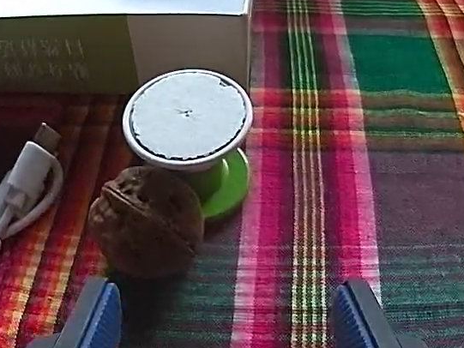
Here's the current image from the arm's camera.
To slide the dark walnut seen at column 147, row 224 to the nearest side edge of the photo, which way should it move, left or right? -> Left.
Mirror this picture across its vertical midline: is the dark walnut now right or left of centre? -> Right.
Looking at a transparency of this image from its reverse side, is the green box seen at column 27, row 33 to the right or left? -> Right.
